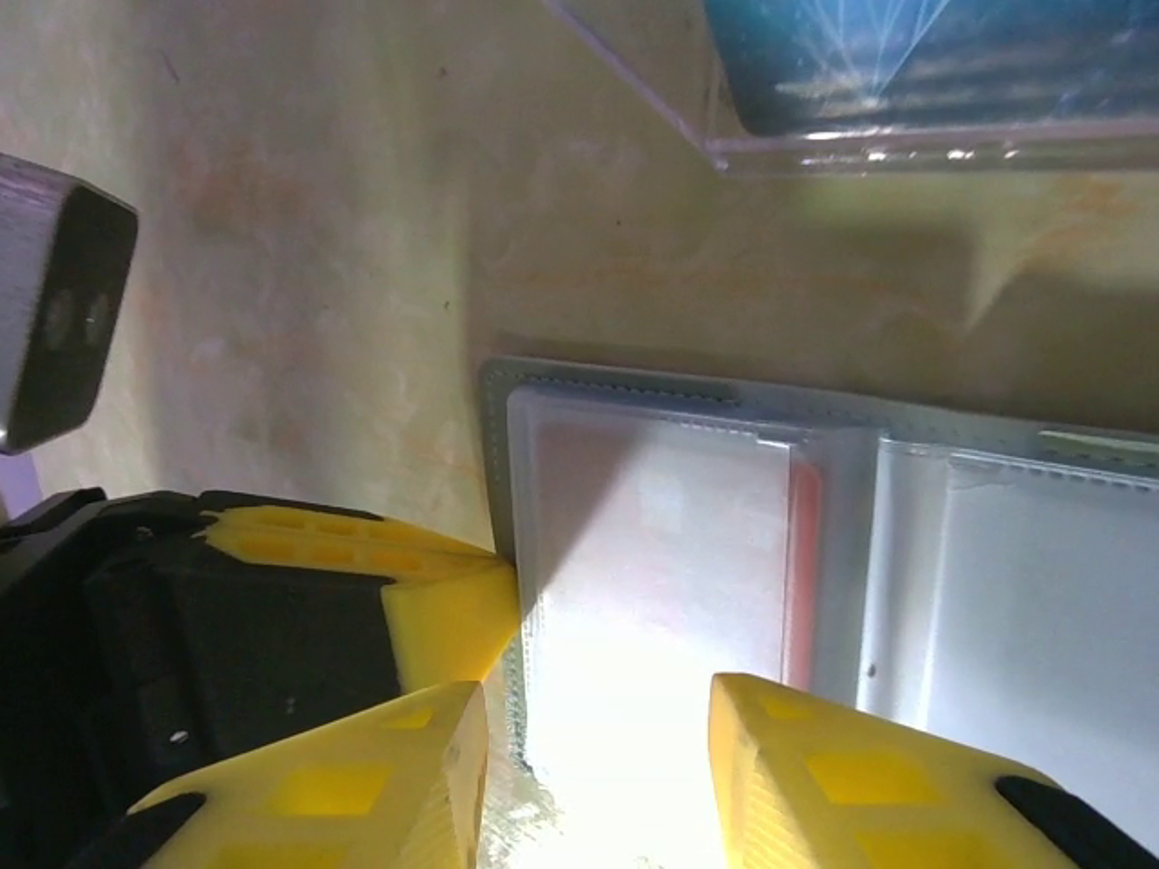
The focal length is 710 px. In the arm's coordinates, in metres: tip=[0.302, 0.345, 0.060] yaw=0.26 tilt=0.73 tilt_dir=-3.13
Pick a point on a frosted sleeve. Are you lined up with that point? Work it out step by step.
Frosted sleeve: at (652, 562)
Where the gripper would land if it went straight down: (729, 610)
Error right in the picture ≈ -0.015 m
Error up in the picture ≈ 0.004 m
Picture right, in the arm's axes = (cos(yaw), sin(yaw)) = (cos(0.26), sin(0.26)) = (0.966, 0.257)
Picture up, in the arm's axes = (-sin(yaw), cos(yaw)) = (-0.257, 0.966)
Move = error right · picture right + error up · picture up = -0.015 · (0.966, 0.257) + 0.004 · (-0.257, 0.966) = (-0.016, 0.000) m
New position = tip + move = (0.302, 0.345) + (-0.016, 0.000) = (0.286, 0.345) m
Length of the move = √((-0.016)² + 0.000²) = 0.016 m
Lined up (within 0.02 m)? 0.016 < 0.02, so yes
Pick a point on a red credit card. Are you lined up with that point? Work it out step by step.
Red credit card: at (804, 562)
Where the gripper would land if it went straight down: (729, 610)
Error right in the picture ≈ 0.012 m
Error up in the picture ≈ 0.012 m
Picture right, in the arm's axes = (cos(yaw), sin(yaw)) = (cos(0.26), sin(0.26)) = (0.966, 0.257)
Picture up, in the arm's axes = (-sin(yaw), cos(yaw)) = (-0.257, 0.966)
Move = error right · picture right + error up · picture up = 0.012 · (0.966, 0.257) + 0.012 · (-0.257, 0.966) = (0.009, 0.015) m
New position = tip + move = (0.302, 0.345) + (0.009, 0.015) = (0.311, 0.360) m
Length of the move = √(0.009² + 0.015²) = 0.017 m
Lined up (within 0.02 m)? 0.017 < 0.02, so yes
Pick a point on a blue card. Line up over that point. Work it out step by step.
Blue card: at (906, 55)
Where the gripper would land if it went straight down: (729, 610)
Error right in the picture ≈ 0.023 m
Error up in the picture ≈ 0.079 m
Picture right, in the arm's axes = (cos(yaw), sin(yaw)) = (cos(0.26), sin(0.26)) = (0.966, 0.257)
Picture up, in the arm's axes = (-sin(yaw), cos(yaw)) = (-0.257, 0.966)
Move = error right · picture right + error up · picture up = 0.023 · (0.966, 0.257) + 0.079 · (-0.257, 0.966) = (0.002, 0.082) m
New position = tip + move = (0.302, 0.345) + (0.002, 0.082) = (0.304, 0.427) m
Length of the move = √(0.002² + 0.082²) = 0.082 m
Lined up before the move (within 0.02 m)? 0.082 ≥ 0.02, so no
